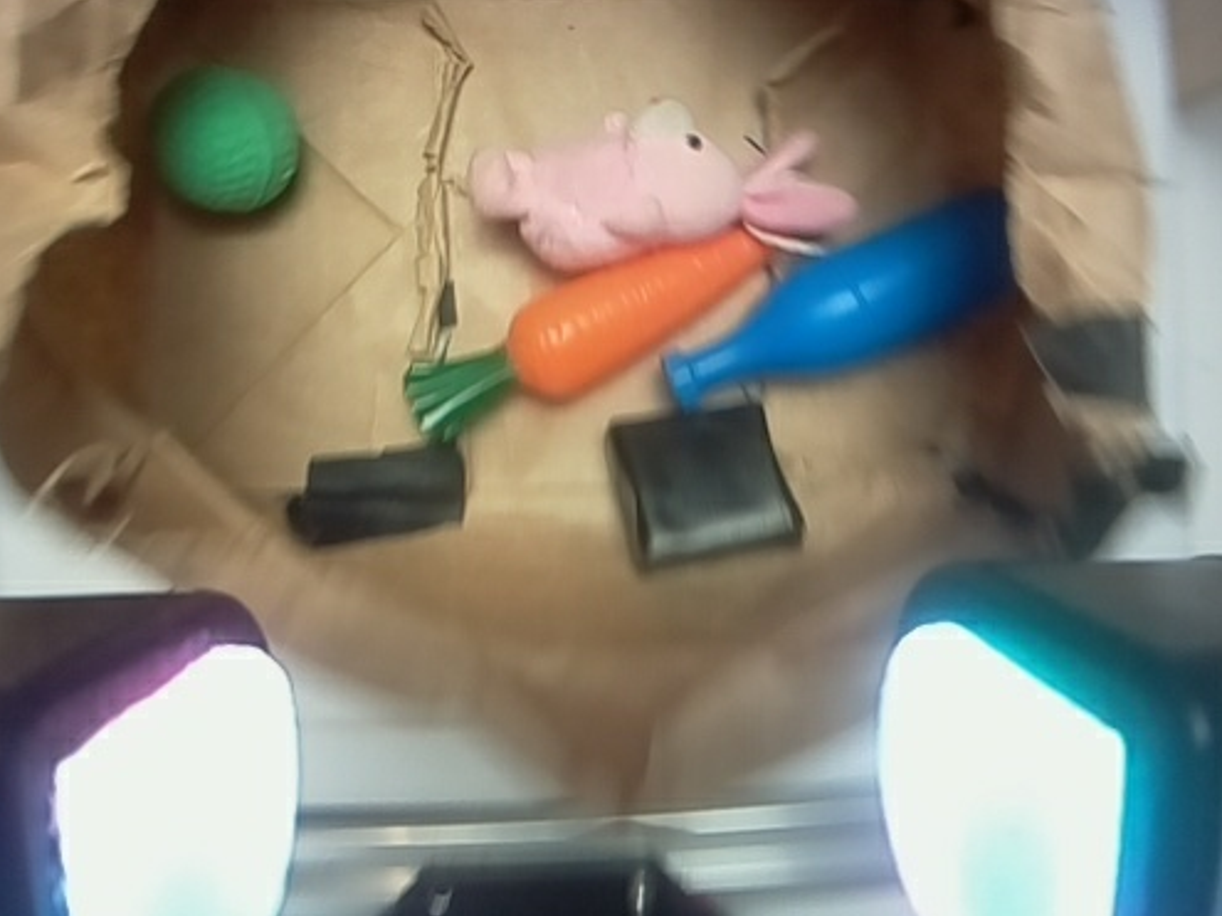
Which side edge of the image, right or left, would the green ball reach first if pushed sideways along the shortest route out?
left

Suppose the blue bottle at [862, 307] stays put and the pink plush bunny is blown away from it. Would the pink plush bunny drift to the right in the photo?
no

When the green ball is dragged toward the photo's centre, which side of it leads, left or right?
right

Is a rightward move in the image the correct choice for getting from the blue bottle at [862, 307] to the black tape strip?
no

